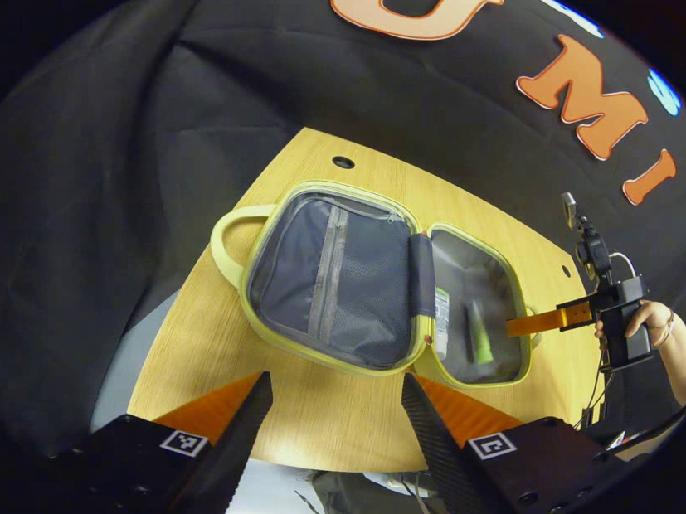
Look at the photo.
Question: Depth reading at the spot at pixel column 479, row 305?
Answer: The distance between the lens and the spot at pixel column 479, row 305 is 18.0 inches.

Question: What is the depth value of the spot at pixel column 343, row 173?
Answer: From where the picture was taken, the spot at pixel column 343, row 173 is about 23.6 inches away.

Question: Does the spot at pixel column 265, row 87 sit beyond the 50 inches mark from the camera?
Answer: No

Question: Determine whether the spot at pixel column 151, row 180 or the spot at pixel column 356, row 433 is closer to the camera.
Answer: Between the spot at pixel column 151, row 180 and the spot at pixel column 356, row 433, the one that comes first in depth is the spot at pixel column 356, row 433.

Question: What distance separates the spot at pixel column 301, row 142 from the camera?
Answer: The distance from the camera to the spot at pixel column 301, row 142 is 25.3 inches.

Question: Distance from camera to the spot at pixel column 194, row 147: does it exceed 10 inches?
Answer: Yes

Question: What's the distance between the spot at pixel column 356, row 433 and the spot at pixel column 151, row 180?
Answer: Measured in 3D, the distance from the spot at pixel column 356, row 433 to the spot at pixel column 151, row 180 is 32.9 inches.

